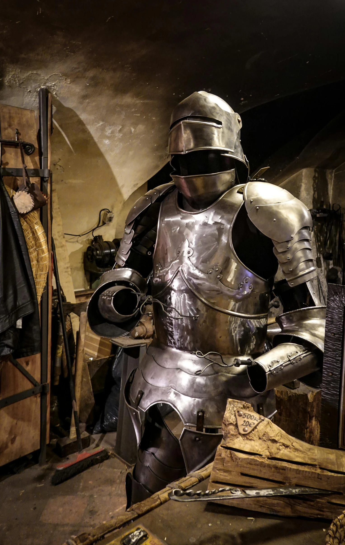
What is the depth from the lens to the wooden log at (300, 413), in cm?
220.7
